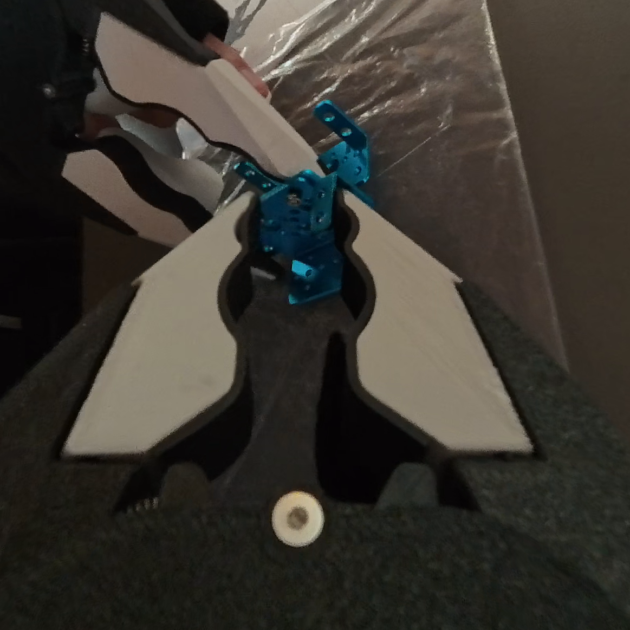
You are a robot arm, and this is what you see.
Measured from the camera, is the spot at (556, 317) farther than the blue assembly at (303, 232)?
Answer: No
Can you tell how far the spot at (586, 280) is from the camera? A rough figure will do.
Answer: It's 128 mm away.
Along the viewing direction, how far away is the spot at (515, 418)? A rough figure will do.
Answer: I'd estimate 71 mm.
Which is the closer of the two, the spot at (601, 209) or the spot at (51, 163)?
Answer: Closer: the spot at (601, 209)
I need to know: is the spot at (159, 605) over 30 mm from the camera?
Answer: Yes
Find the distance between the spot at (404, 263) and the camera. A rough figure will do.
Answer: About 100 mm.
